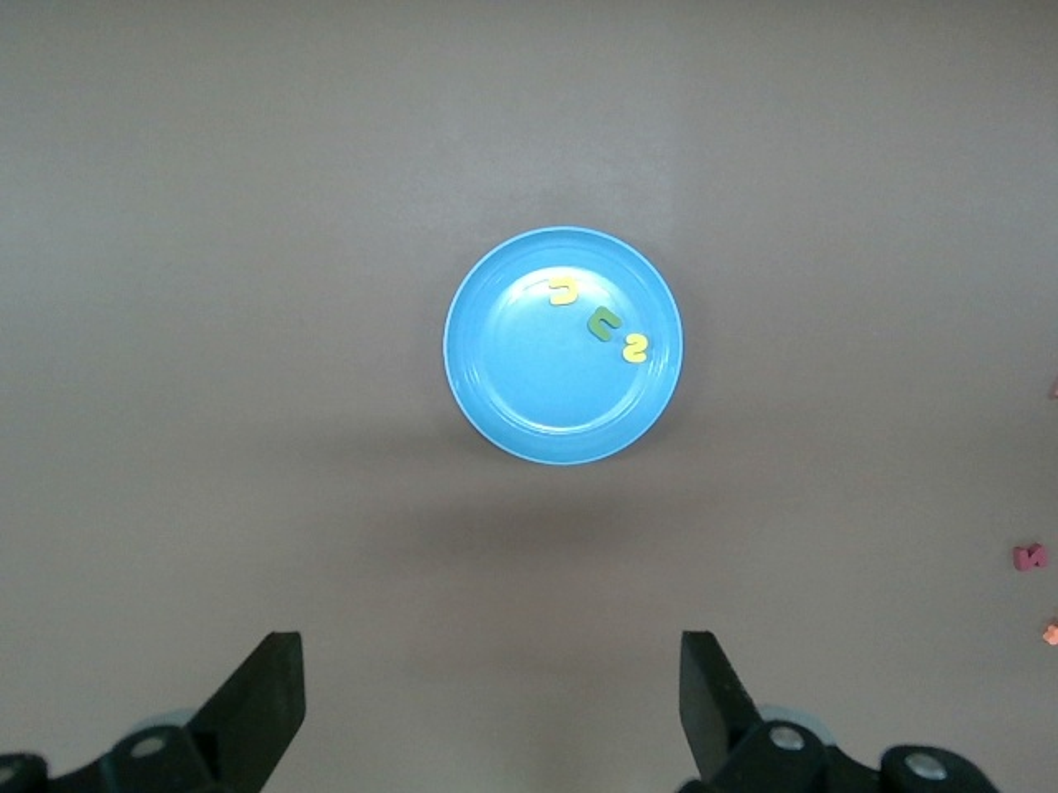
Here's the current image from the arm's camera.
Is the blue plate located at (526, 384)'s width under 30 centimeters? Yes
